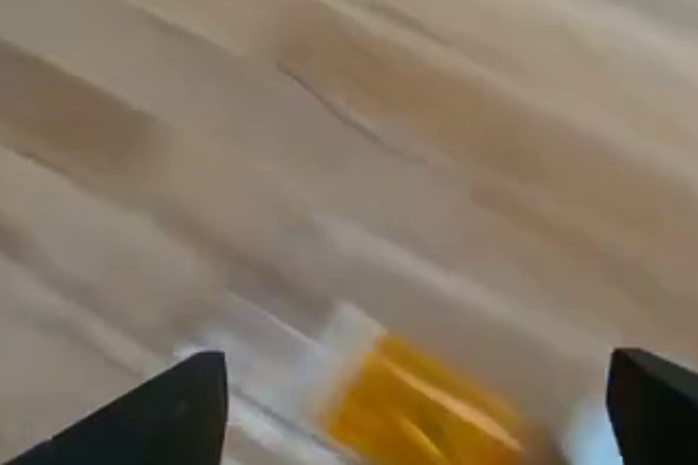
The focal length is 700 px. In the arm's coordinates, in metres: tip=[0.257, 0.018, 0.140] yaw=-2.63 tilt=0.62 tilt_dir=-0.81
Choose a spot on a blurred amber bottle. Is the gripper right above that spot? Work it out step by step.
Blurred amber bottle: at (424, 433)
Going straight down, the gripper lands at: (462, 404)
Gap right in the picture ≈ -0.014 m
Gap up in the picture ≈ -0.011 m
Picture right, in the arm's axes = (cos(yaw), sin(yaw)) = (cos(-2.63), sin(-2.63)) = (-0.872, -0.490)
Picture up, in the arm's axes = (-sin(yaw), cos(yaw)) = (0.490, -0.872)
Move = gap right × picture right + gap up × picture up = -0.014 × (-0.872, -0.490) + (-0.011) × (0.490, -0.872) = (0.007, 0.016) m
Target = tip + move = (0.257, 0.018) + (0.007, 0.016) = (0.264, 0.034) m
Length of the move = √(0.007² + 0.016²) = 0.017 m
Lined up (within 0.02 m)? 0.017 < 0.02, so yes
